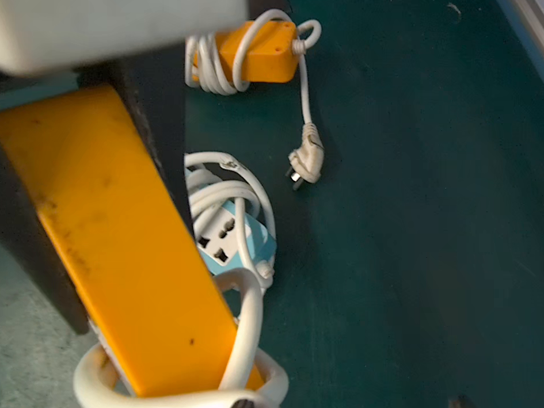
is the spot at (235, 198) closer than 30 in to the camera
Yep.
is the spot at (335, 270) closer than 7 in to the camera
Nope.
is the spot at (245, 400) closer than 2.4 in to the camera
Nope.
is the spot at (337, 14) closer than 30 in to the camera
Yep.
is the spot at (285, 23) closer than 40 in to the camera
Yep.
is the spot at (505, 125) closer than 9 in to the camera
Nope.
